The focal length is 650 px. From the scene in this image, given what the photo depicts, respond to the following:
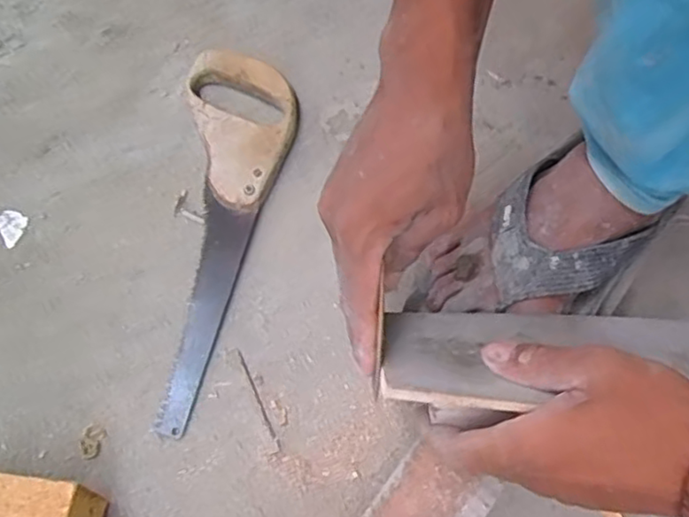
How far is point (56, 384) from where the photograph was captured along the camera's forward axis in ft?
1.526

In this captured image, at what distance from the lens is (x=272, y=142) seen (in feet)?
1.748

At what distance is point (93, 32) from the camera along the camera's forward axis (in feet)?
1.962

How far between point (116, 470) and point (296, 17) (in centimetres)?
42.8

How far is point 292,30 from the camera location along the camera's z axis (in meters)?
0.610

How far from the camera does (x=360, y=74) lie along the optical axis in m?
0.591

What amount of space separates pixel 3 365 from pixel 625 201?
438mm

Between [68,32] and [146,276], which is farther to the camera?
[68,32]

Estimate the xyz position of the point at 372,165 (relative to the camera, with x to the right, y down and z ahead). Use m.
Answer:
(0.014, -0.046, 0.326)

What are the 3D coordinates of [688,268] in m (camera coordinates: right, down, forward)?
(0.268, 0.008, 0.507)

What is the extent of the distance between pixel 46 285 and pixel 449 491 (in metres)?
0.332

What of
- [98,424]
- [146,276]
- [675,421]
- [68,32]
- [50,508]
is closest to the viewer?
[675,421]

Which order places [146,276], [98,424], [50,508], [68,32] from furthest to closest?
[68,32]
[146,276]
[98,424]
[50,508]

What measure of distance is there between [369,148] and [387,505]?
0.209 m

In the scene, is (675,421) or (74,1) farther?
(74,1)

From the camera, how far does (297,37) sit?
605mm

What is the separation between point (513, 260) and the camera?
1.337ft

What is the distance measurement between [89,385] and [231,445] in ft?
0.370

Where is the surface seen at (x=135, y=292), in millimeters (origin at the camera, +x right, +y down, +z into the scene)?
(-160, 26, 497)

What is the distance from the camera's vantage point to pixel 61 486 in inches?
14.75

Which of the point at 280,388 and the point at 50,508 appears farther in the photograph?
the point at 280,388

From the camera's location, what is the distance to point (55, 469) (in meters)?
0.439

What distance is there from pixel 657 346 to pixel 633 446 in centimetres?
11.1
